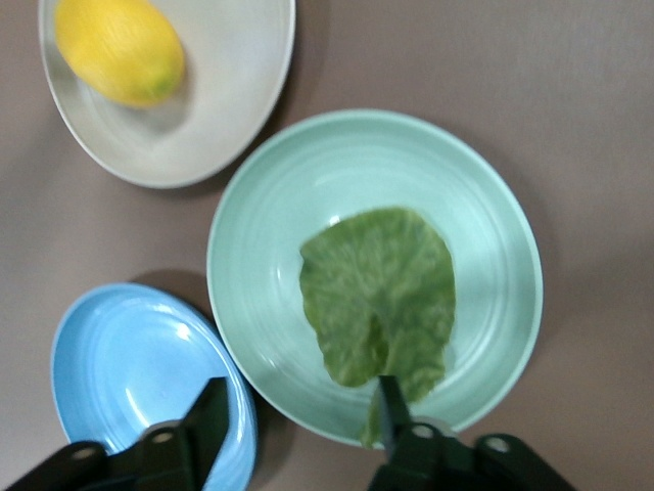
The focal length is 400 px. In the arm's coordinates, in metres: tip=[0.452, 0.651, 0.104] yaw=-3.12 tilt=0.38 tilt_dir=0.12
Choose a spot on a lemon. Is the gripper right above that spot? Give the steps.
Lemon: pixel (118, 46)
Spot straight below the gripper: (358, 329)
Error right in the image ≈ -0.130 m
Error up in the image ≈ 0.163 m
Image right, in the arm's axes = (cos(yaw), sin(yaw)) = (cos(-3.12), sin(-3.12)) = (-1.000, -0.022)
Image up, in the arm's axes = (-sin(yaw), cos(yaw)) = (0.022, -1.000)
Move = error right × image right + error up × image up = -0.130 × (-1.000, -0.022) + 0.163 × (0.022, -1.000) = (0.134, -0.160) m
Target = tip + move = (0.452, 0.651) + (0.134, -0.160) = (0.586, 0.491) m
Length of the move = √(0.134² + (-0.160)²) = 0.209 m
Lined up (within 0.02 m)? 0.209 ≥ 0.02, so no
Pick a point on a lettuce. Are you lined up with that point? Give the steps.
Lettuce: pixel (383, 297)
Spot straight below the gripper: (358, 329)
Error right in the image ≈ 0.014 m
Error up in the image ≈ 0.021 m
Image right, in the arm's axes = (cos(yaw), sin(yaw)) = (cos(-3.12), sin(-3.12)) = (-1.000, -0.022)
Image up, in the arm's axes = (-sin(yaw), cos(yaw)) = (0.022, -1.000)
Move = error right × image right + error up × image up = 0.014 × (-1.000, -0.022) + 0.021 × (0.022, -1.000) = (-0.014, -0.021) m
Target = tip + move = (0.452, 0.651) + (-0.014, -0.021) = (0.438, 0.630) m
Length of the move = √((-0.014)² + (-0.021)²) = 0.025 m
Lined up (within 0.02 m)? 0.025 ≥ 0.02, so no
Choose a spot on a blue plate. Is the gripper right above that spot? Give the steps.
Blue plate: pixel (124, 369)
Spot straight below the gripper: (358, 329)
Error right in the image ≈ -0.207 m
Error up in the image ≈ -0.066 m
Image right, in the arm's axes = (cos(yaw), sin(yaw)) = (cos(-3.12), sin(-3.12)) = (-1.000, -0.022)
Image up, in the arm's axes = (-sin(yaw), cos(yaw)) = (0.022, -1.000)
Move = error right × image right + error up × image up = -0.207 × (-1.000, -0.022) + (-0.066) × (0.022, -1.000) = (0.206, 0.071) m
Target = tip + move = (0.452, 0.651) + (0.206, 0.071) = (0.658, 0.722) m
Length of the move = √(0.206² + 0.071²) = 0.218 m
Lined up (within 0.02 m)? 0.218 ≥ 0.02, so no
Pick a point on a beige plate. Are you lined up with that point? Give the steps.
Beige plate: pixel (230, 92)
Spot straight below the gripper: (358, 329)
Error right in the image ≈ -0.091 m
Error up in the image ≈ 0.145 m
Image right, in the arm's axes = (cos(yaw), sin(yaw)) = (cos(-3.12), sin(-3.12)) = (-1.000, -0.022)
Image up, in the arm's axes = (-sin(yaw), cos(yaw)) = (0.022, -1.000)
Move = error right × image right + error up × image up = -0.091 × (-1.000, -0.022) + 0.145 × (0.022, -1.000) = (0.094, -0.143) m
Target = tip + move = (0.452, 0.651) + (0.094, -0.143) = (0.546, 0.508) m
Length of the move = √(0.094² + (-0.143)²) = 0.171 m
Lined up (within 0.02 m)? 0.171 ≥ 0.02, so no
